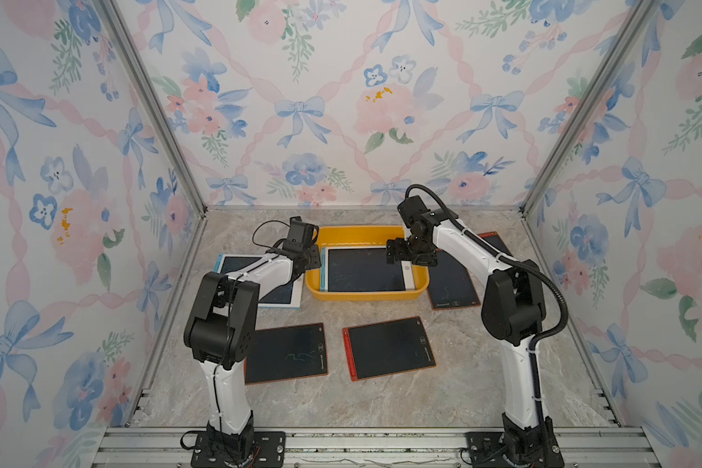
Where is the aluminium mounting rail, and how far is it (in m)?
(311, 452), 0.769 m
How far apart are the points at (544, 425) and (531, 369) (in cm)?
13.2
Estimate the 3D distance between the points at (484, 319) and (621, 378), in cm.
51.9
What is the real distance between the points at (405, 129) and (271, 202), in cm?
53.9
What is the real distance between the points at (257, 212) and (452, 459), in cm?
92.9
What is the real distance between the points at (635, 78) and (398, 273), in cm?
75.4
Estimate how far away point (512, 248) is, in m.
1.12
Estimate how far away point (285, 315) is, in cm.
97.1
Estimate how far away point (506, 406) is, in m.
0.68
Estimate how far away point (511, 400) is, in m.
0.66
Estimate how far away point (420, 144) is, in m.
1.07
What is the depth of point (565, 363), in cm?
88.8
